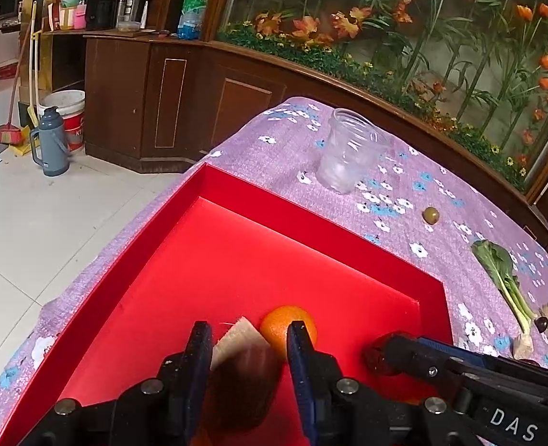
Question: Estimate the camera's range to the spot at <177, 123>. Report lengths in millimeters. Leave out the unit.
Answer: 1385

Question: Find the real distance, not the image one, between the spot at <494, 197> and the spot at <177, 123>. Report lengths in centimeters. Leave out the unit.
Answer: 165.3

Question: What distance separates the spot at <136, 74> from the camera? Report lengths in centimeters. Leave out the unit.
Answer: 112.8

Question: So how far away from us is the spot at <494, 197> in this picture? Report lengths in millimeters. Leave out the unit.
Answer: 1194

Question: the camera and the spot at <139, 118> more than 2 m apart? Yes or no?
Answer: no

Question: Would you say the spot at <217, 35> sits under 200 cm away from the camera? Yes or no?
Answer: yes

